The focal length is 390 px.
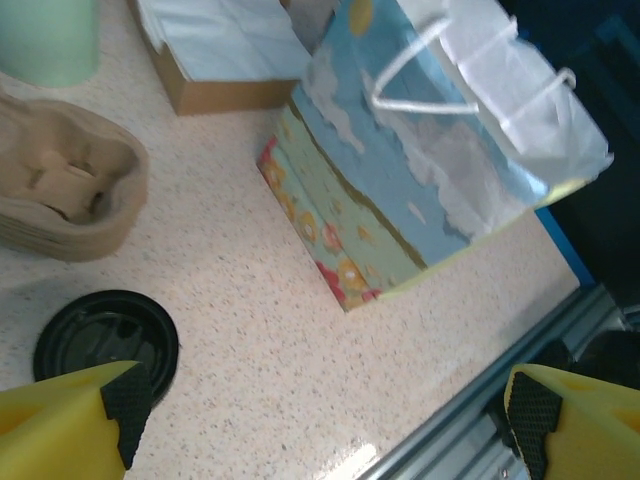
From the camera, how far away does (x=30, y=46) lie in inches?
14.14

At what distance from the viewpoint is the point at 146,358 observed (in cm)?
29.0

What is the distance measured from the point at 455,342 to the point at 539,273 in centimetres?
24.8

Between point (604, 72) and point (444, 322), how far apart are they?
49.7 cm

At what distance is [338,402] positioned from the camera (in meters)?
0.398

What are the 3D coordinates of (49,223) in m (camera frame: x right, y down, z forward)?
(-0.185, -0.011, 0.263)

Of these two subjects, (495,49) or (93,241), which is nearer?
(93,241)

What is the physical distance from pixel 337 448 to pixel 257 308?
15.8 cm

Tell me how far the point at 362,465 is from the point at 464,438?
0.141 meters

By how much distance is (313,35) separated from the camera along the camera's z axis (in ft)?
2.032

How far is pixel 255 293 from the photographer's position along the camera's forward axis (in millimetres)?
407

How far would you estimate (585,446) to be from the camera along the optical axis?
2.60 inches

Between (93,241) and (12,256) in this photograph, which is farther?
(12,256)

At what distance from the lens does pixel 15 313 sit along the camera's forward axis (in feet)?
1.016

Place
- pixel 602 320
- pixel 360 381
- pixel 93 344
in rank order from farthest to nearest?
pixel 602 320, pixel 360 381, pixel 93 344

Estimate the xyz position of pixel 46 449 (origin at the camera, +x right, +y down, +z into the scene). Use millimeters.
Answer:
(-44, 34, 62)

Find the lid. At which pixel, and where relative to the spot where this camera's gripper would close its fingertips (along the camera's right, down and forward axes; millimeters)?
(105, 345), offset (-157, 43, 187)

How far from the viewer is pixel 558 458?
0.074m
